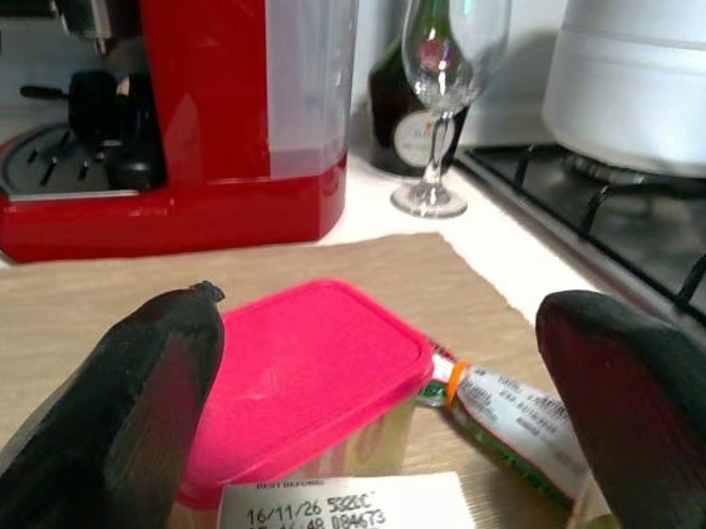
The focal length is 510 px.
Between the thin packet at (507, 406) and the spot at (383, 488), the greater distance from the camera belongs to the thin packet at (507, 406).
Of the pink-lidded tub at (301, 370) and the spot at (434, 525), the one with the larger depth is the pink-lidded tub at (301, 370).
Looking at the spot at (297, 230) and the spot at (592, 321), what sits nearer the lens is the spot at (592, 321).
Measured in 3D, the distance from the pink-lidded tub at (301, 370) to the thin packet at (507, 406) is 91 millimeters.
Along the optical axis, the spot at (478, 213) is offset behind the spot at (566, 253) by 57 millimeters.
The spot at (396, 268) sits 342 millimeters from the camera.
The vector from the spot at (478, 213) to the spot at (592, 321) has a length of 357 millimeters.
